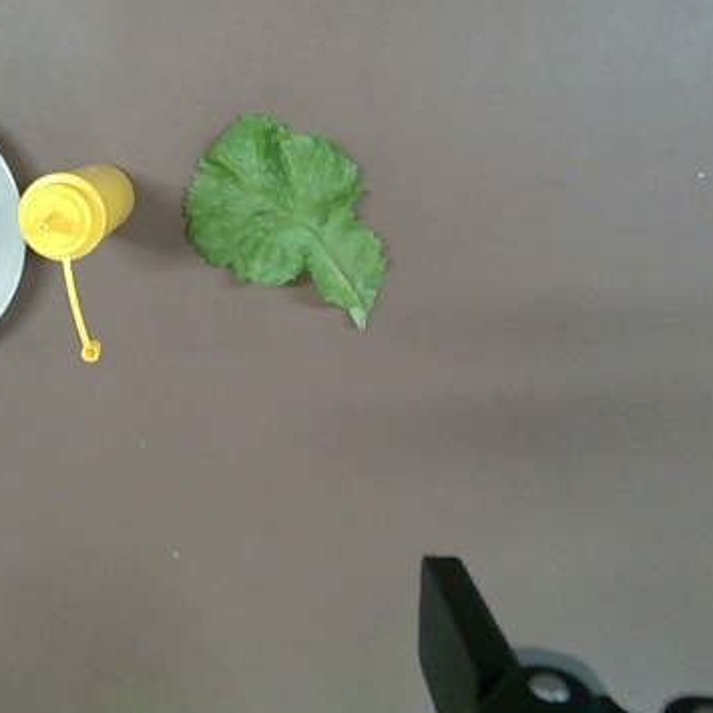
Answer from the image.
Question: If the image were rotated 90 degrees counterclockwise, would the yellow bottle at pixel <69, 207> be above or below the leaf?
a: above
b: below
Answer: b

Question: In a pixel editor, which arrow, left or right, would you hold to drag a marker placed on the leaf over to the yellow bottle at pixel <69, 207>?
a: right
b: left
Answer: b

